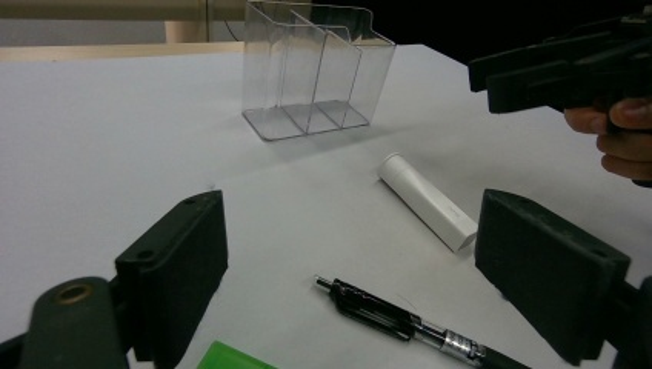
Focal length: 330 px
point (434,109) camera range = 0.43 meters
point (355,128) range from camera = 0.35 meters
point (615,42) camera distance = 0.21 meters
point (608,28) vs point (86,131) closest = Point (608,28)
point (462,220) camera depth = 0.23 meters
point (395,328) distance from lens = 0.18 meters
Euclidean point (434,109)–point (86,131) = 0.37 meters
